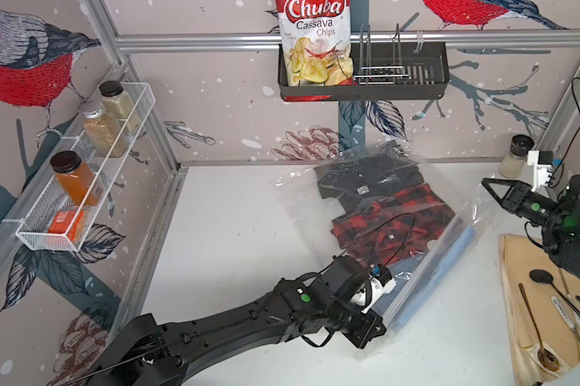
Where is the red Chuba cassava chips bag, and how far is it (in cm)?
(314, 9), 83.0 cm
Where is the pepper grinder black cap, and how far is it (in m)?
(520, 145), 1.123 m
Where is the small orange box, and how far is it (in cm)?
(63, 222), 67.9 cm
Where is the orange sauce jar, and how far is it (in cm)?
(73, 174), 67.2 cm
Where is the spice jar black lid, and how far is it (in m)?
(109, 88), 0.815 m
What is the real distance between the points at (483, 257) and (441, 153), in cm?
39.4
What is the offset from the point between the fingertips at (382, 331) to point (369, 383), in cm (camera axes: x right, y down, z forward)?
-2.3, 12.7, 4.4
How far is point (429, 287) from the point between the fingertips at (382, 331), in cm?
14.2
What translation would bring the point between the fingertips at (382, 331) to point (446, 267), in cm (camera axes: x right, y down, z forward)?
15.0, -11.7, 7.3
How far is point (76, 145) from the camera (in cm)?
78.3
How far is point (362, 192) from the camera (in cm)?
114.2
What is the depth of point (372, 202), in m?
1.110
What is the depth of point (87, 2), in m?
0.861
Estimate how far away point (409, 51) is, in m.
0.955
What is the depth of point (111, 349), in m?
0.459
